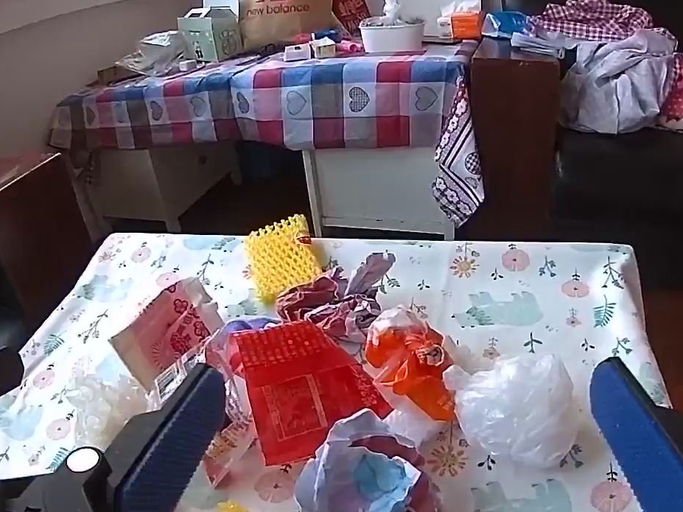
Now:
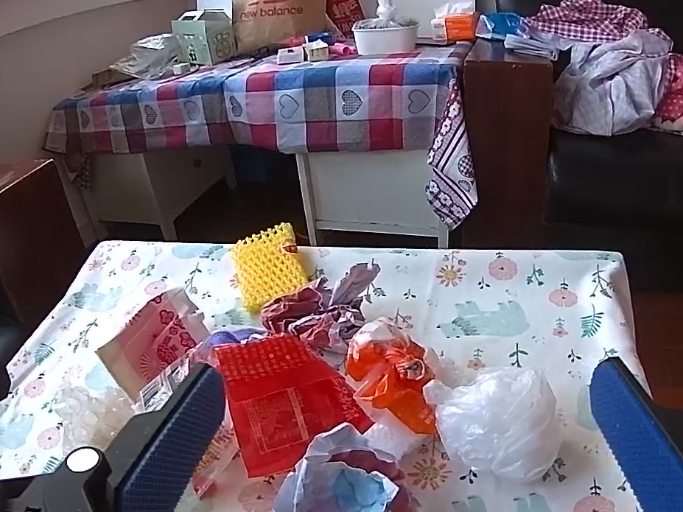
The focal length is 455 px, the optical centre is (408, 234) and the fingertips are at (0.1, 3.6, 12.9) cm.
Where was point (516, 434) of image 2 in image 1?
[536, 418]
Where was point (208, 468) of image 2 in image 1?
[224, 457]
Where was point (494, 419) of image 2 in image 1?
[515, 403]
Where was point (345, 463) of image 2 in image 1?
[366, 448]
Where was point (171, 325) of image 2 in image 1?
[185, 314]
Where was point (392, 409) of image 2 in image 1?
[411, 396]
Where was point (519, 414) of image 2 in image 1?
[538, 398]
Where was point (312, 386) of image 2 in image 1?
[330, 372]
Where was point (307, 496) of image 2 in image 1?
[329, 481]
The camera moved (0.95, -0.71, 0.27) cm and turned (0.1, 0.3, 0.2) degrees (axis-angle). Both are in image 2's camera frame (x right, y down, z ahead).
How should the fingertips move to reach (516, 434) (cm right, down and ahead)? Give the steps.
Same point in image 1: (536, 418)
Lens distortion: too large to triangulate
Depth ≈ 20.3 cm
Right of the camera ≈ 5.3 cm
Down from the camera ≈ 9.8 cm
Offset = (right, down, depth) - fingertips = (5.3, 9.8, 20.3) - (0.1, 3.6, 12.9) = (5.2, 6.2, 7.4) cm
Between the fingers? no
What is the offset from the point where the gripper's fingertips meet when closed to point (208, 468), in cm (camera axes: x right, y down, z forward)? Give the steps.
Same point in image 1: (224, 457)
Lens distortion: too large to triangulate
Depth ≈ 21.8 cm
Right of the camera ≈ -11.5 cm
Down from the camera ≈ 13.5 cm
Offset = (right, down, depth) - fingertips = (-11.5, 13.5, 21.8) - (0.1, 3.6, 12.9) = (-11.6, 9.9, 8.9) cm
Between the fingers? no
